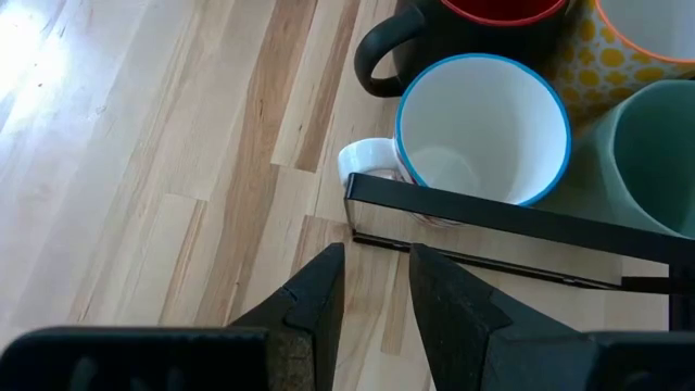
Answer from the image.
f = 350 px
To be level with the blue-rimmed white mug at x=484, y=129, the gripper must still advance 4.9 inches.
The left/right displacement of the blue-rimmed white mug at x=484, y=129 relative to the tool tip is 2.9 inches to the right.
